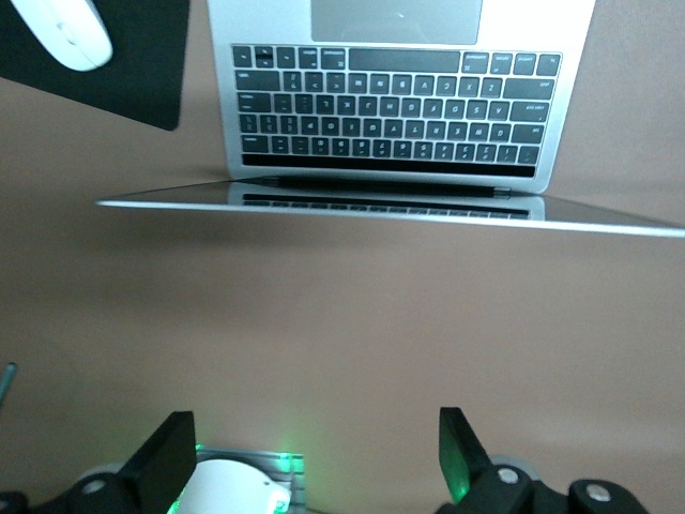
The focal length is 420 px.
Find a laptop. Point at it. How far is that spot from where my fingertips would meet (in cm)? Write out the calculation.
Where the fingertips would meet: at (319, 418), depth ≈ 16.4 cm
Laptop: at (420, 91), depth ≈ 35.2 cm
Ahead = object depth − fingertip depth = 35.2 − 16.4 = 18.8 cm
Right of the fingertips ≈ 7.4 cm
Down from the fingertips ≈ -20.7 cm
Straight-line distance = √(ahead² + right² + down²) = √(18.8² + 7.4² + (-20.7)²) = 28.9 cm
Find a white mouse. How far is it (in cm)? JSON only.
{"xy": [67, 27], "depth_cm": 33.8}
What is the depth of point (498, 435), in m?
0.55
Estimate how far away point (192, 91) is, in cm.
37.5
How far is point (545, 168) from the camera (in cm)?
37.4
